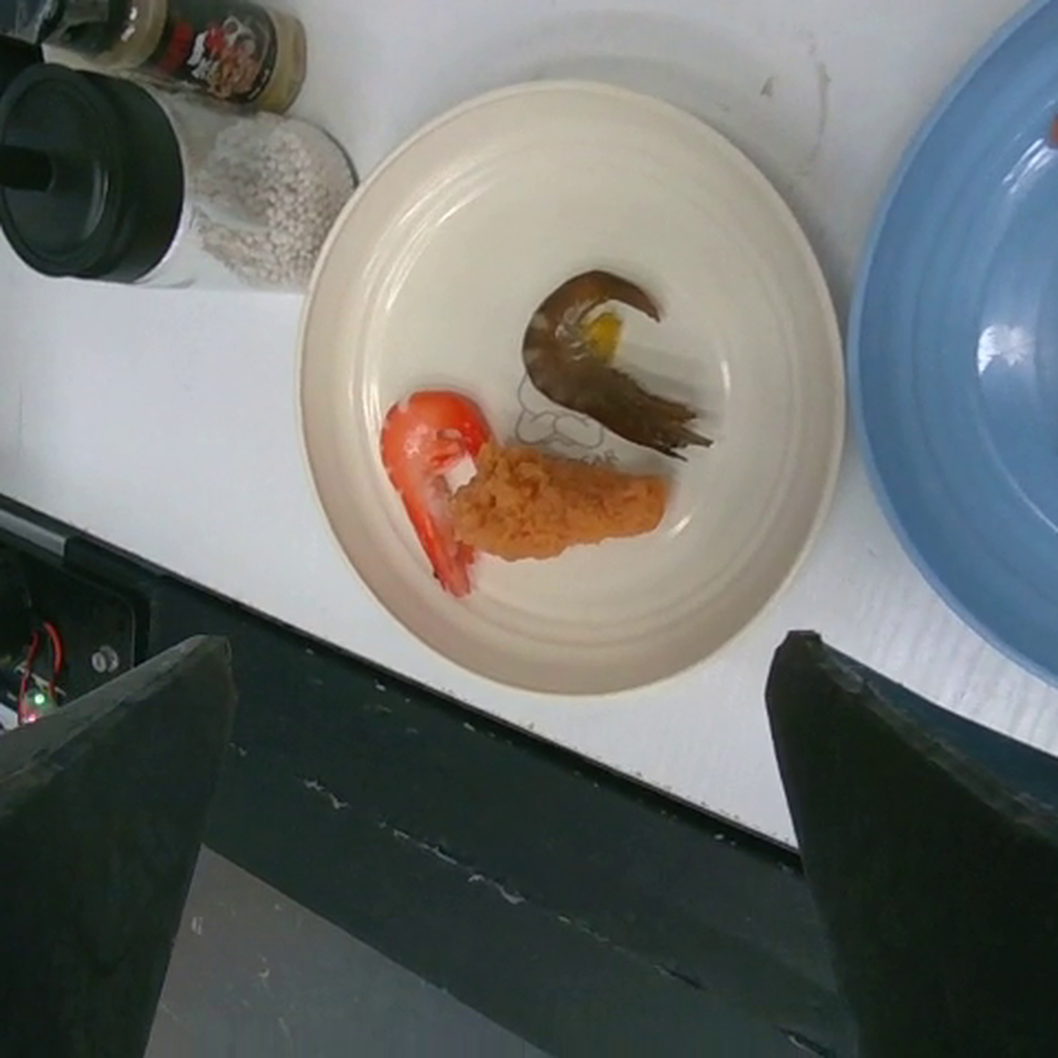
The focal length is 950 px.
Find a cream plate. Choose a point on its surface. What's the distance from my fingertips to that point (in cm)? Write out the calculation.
Where the fingertips would meet: pixel (500, 651), depth: about 14.9 cm
Cream plate: pixel (609, 596), depth: about 33.3 cm
Forward = object depth - fingertip depth = 33.3 - 14.9 = 18.4 cm
Right of the fingertips: about 3.7 cm
Down from the fingertips: about 0.3 cm
Straight-line distance = sqrt(forward^2 + right^2 + down^2) = sqrt(18.4^2 + 3.7^2 + 0.3^2) = 18.8 cm
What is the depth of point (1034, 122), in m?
0.24
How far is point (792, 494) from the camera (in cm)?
28.8
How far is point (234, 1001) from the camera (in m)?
0.49
